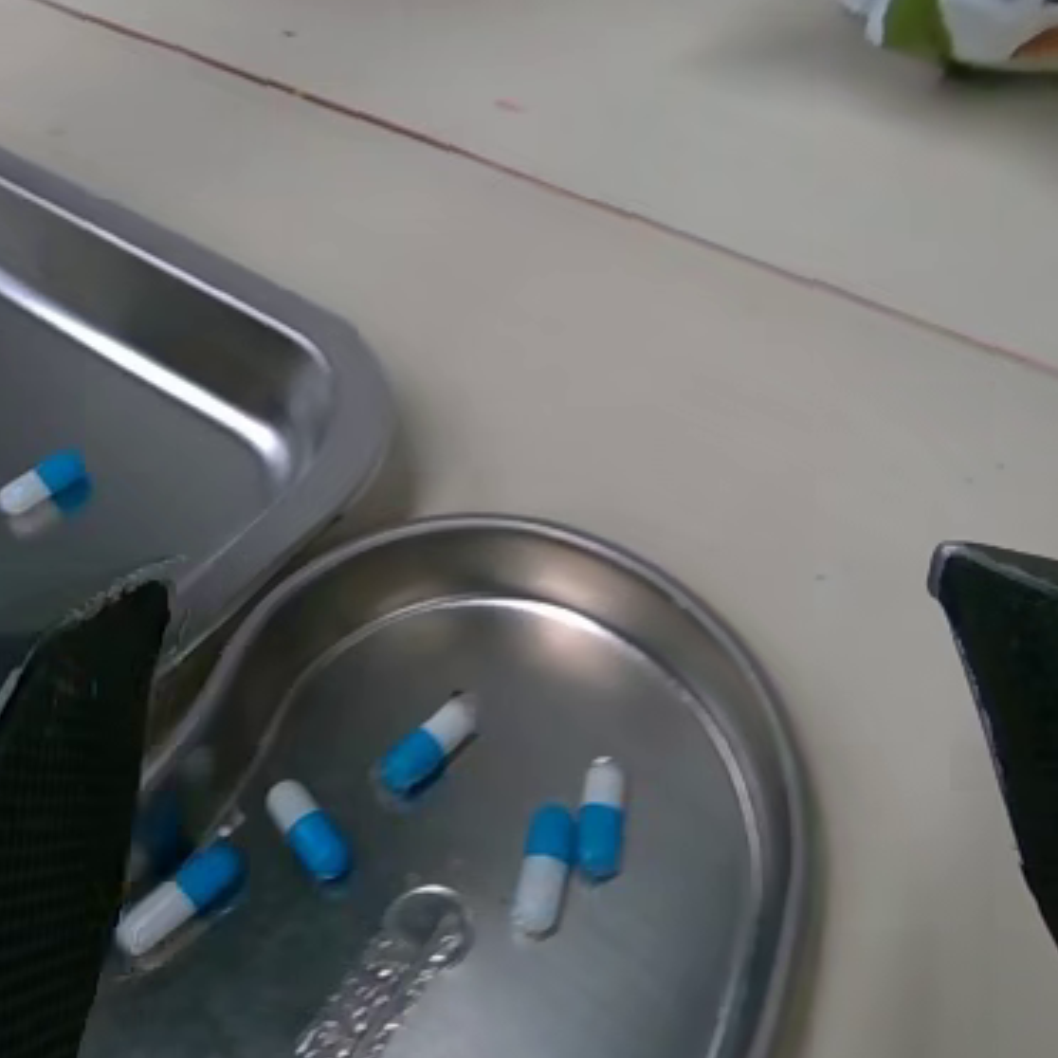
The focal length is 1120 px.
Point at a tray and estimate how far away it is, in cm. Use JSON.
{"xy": [604, 1045], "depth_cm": 16.9}
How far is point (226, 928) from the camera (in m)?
0.185
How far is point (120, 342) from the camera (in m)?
0.288
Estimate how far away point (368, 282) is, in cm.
29.6
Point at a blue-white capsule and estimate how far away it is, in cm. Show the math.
Pixel: (553, 829)
Edge pixels: (531, 936), (558, 805)
Span in pixels = sqrt((558 - 531)^2 + (936 - 805)^2) = 134 px
True span ≈ 2.2 cm
Depth = focal length * true span / span in pixels = 1120 * 2.2 / 134 = 18.4 cm
